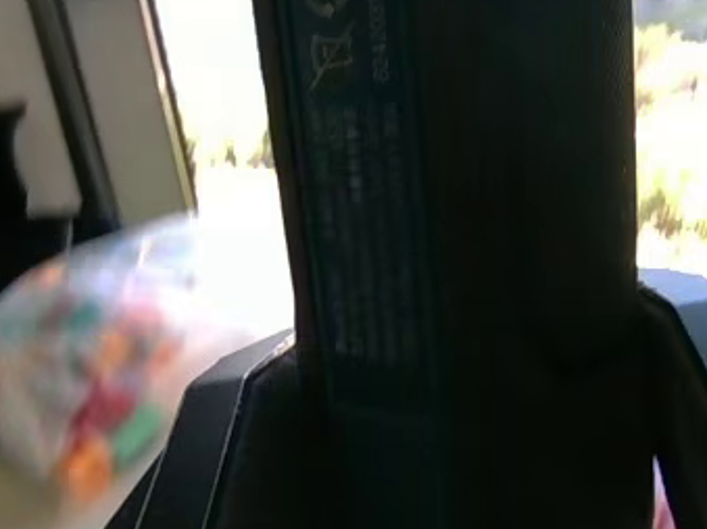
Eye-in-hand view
[request] the depth at the surface at (126, 294)? I need it in mm. Roughly is fine.
[reply] 581 millimetres
[request] Can you tell how far the surface at (40, 457) is from the camera? I need it in mm. Roughly is fine.
[reply] 508 millimetres
[request] What's the range from the camera to the surface at (393, 78)? I need it in mm. Roughly is fine.
[reply] 68 millimetres
[request] Who's farther from the camera here, the surface at (605, 113) or the surface at (82, 121)?
[reply] the surface at (82, 121)
[request] Tell me the distance from the viewpoint to the surface at (553, 219). I need it in mm. Roughly is fine.
[reply] 70 millimetres
